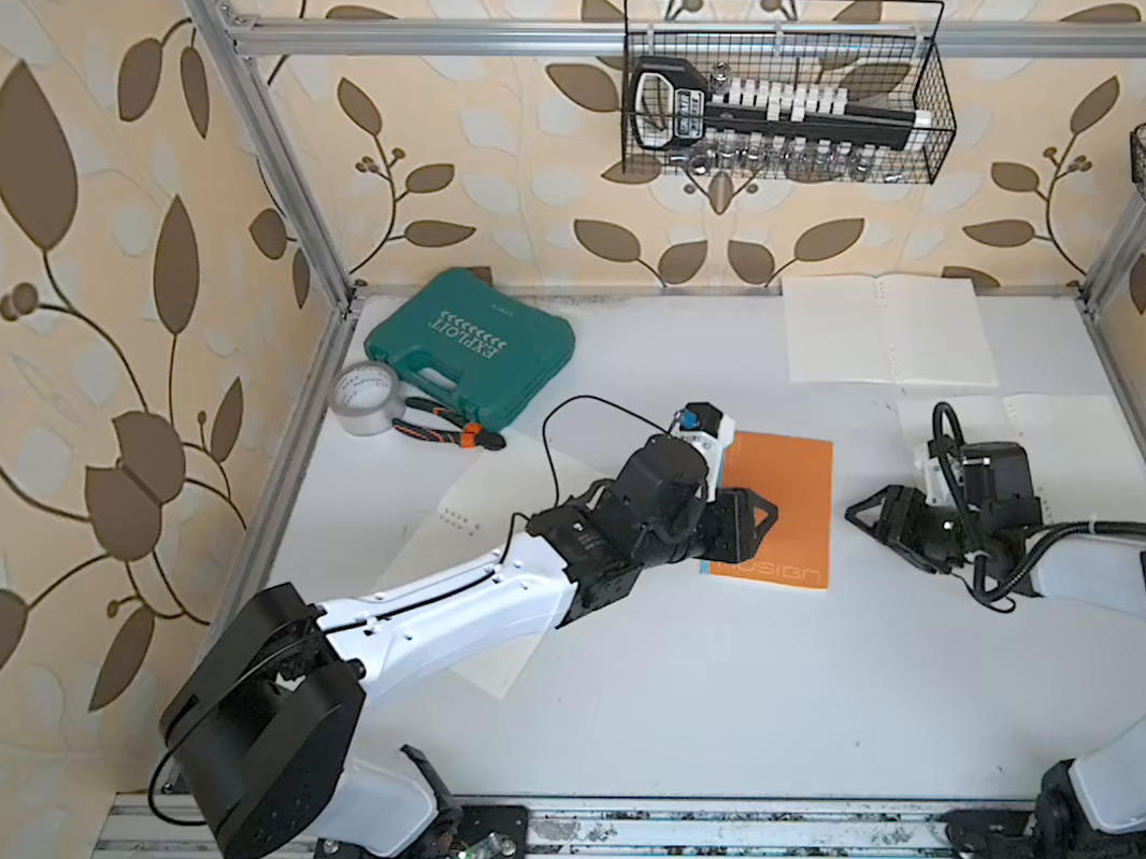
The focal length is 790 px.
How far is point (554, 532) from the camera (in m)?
0.614
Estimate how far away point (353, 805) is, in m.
0.542
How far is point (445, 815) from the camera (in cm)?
65.0
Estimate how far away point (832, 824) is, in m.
0.774
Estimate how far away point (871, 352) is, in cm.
115.2
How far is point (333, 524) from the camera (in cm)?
98.4
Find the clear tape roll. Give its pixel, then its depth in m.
(368, 397), 1.103 m
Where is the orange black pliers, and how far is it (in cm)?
(468, 435), 105.3 cm
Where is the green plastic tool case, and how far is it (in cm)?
(457, 342), 110.6 cm
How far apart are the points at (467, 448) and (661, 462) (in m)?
0.495
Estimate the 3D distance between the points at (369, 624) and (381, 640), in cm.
1.2
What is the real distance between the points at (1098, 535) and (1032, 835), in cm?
32.1
